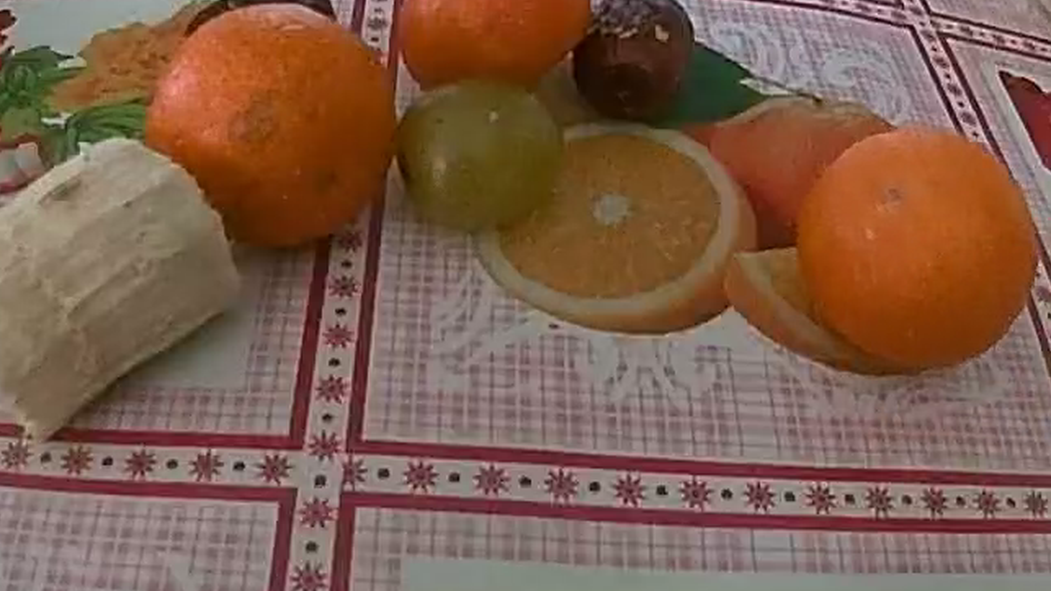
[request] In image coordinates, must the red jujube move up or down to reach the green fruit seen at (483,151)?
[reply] down
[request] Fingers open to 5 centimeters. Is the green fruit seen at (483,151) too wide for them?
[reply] no
